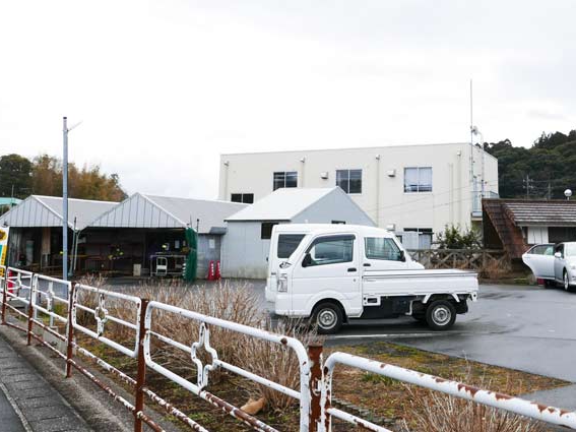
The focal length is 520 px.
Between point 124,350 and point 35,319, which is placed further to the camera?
point 35,319

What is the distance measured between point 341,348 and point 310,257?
2.15m

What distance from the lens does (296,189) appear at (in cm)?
2770

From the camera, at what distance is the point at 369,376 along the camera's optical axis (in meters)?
6.10

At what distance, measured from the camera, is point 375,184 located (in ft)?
127

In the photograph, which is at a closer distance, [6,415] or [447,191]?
[6,415]

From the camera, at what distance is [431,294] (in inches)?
382

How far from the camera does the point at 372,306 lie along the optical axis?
381 inches

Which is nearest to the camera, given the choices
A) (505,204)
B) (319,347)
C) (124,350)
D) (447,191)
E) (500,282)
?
(319,347)

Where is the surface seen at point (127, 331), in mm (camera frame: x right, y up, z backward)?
(-2460, -1775, -7962)

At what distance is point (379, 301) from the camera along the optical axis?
9.65m

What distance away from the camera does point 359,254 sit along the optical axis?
32.1 ft

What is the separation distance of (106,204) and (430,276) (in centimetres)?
2733

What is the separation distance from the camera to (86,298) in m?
9.94

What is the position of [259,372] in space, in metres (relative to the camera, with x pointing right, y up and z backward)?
(-0.27, -1.50, -4.98)

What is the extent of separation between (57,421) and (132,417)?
0.66 m

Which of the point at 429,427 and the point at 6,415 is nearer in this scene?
the point at 429,427

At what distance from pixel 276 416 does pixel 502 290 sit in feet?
48.3

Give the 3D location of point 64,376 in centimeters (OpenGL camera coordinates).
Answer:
(-270, -194, -628)

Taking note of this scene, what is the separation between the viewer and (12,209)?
92.5 ft

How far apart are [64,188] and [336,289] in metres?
7.76

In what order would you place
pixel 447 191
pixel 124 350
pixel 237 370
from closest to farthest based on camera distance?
pixel 237 370 < pixel 124 350 < pixel 447 191

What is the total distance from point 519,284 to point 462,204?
16638mm
